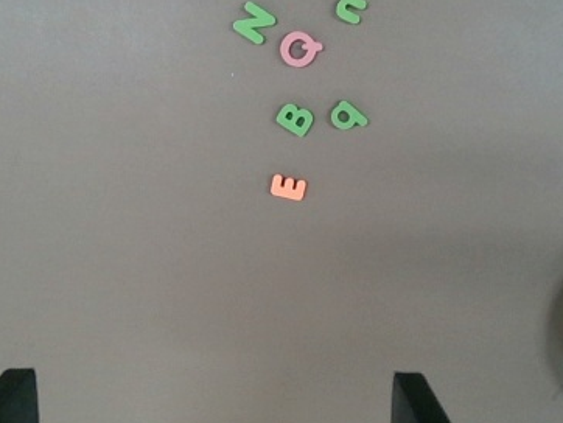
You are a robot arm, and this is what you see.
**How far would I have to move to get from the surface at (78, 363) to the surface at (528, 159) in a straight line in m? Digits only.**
0.503

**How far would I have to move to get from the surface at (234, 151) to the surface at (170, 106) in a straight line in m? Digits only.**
0.076

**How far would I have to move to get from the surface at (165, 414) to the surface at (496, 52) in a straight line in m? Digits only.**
0.499

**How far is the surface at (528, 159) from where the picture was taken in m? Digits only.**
0.590

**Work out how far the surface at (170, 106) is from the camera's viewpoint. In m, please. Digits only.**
0.577

